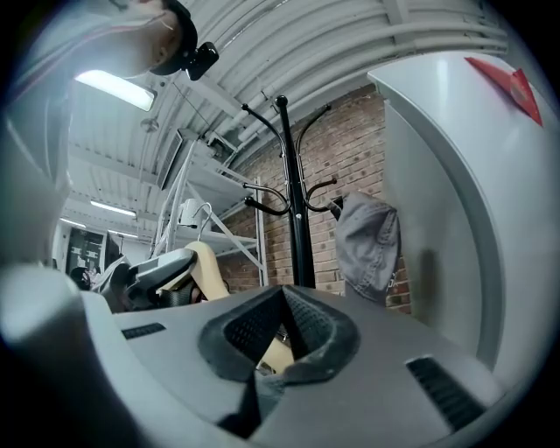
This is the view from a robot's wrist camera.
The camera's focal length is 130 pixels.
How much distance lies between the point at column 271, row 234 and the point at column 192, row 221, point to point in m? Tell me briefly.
roughly 0.583 metres
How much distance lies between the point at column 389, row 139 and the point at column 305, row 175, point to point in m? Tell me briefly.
roughly 0.707 metres
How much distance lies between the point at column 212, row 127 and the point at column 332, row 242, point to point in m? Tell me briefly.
roughly 1.897 metres
